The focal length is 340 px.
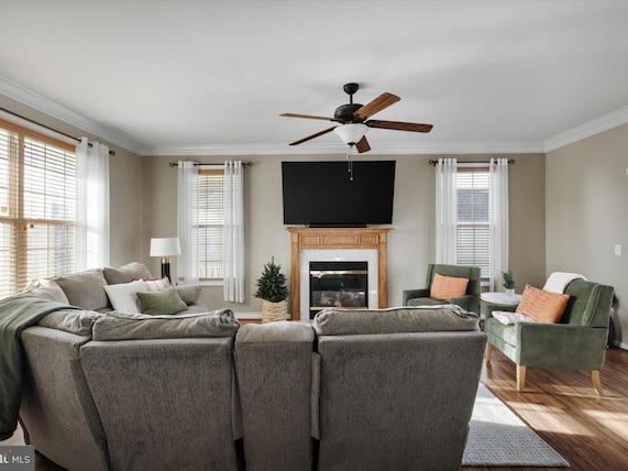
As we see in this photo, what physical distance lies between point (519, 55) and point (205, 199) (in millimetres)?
4275

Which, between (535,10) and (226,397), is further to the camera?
(535,10)

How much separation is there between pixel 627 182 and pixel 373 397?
13.8ft

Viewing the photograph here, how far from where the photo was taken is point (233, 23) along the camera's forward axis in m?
2.18

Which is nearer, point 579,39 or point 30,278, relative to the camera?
point 579,39

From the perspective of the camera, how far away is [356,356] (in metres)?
1.52

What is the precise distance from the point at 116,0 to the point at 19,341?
1.94 m

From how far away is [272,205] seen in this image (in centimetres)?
523

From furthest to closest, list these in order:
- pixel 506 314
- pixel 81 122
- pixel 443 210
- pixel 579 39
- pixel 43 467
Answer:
pixel 443 210 → pixel 81 122 → pixel 506 314 → pixel 579 39 → pixel 43 467

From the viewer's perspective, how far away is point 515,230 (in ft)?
16.8

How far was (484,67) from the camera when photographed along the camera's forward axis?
9.19ft

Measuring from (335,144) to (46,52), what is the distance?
3.46 metres

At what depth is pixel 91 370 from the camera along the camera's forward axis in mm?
1481

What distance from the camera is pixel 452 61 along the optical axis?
2677mm

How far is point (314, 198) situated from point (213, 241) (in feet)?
5.55

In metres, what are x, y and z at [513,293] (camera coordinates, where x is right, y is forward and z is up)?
(2.22, 3.77, -0.64)

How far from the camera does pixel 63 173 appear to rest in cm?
373

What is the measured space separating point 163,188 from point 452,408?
5009 mm

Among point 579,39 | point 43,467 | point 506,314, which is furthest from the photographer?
point 506,314

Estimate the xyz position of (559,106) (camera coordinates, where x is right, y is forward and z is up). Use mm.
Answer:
(2660, 3678, 1403)

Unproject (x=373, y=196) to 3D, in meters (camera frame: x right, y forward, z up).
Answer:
(0.89, 5.09, 0.59)

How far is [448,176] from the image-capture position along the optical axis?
505cm

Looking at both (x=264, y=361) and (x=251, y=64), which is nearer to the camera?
(x=264, y=361)
